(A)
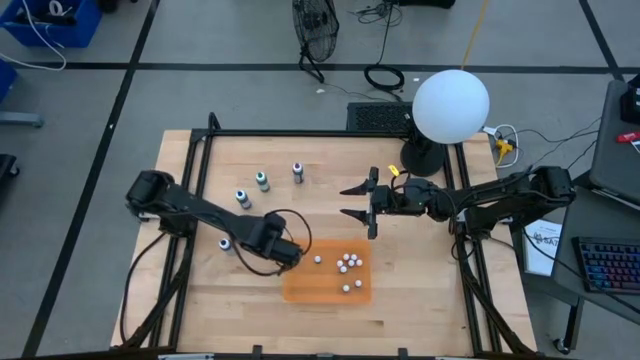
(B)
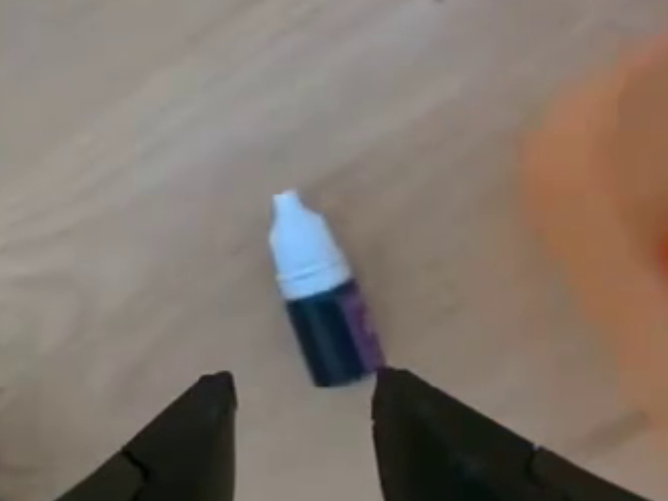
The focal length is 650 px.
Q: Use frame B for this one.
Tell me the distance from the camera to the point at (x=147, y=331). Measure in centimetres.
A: 18
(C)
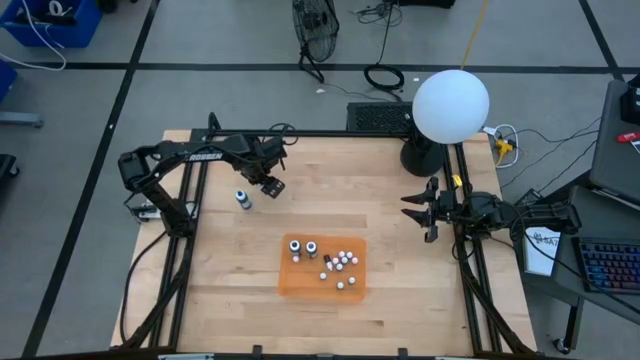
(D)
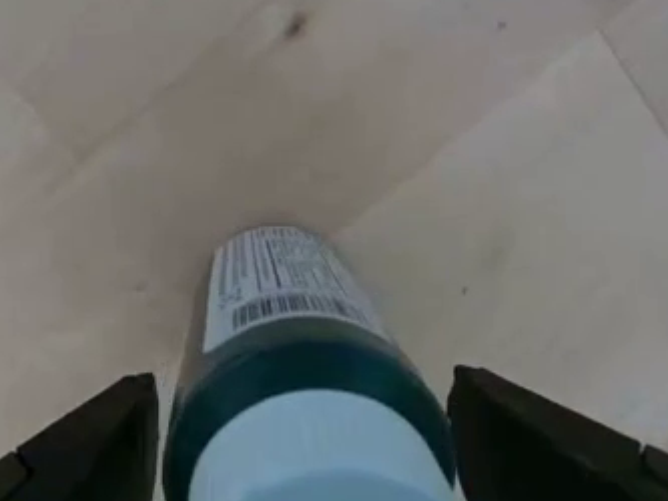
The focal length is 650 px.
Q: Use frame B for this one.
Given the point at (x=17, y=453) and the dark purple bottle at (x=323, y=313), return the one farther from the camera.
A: point at (x=17, y=453)
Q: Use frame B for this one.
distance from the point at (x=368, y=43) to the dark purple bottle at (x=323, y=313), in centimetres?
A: 7
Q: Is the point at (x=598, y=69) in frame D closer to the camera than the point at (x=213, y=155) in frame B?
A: Yes.
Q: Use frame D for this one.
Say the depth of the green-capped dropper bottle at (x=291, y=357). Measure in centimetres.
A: 8
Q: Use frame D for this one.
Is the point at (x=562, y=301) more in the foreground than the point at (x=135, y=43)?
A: No.
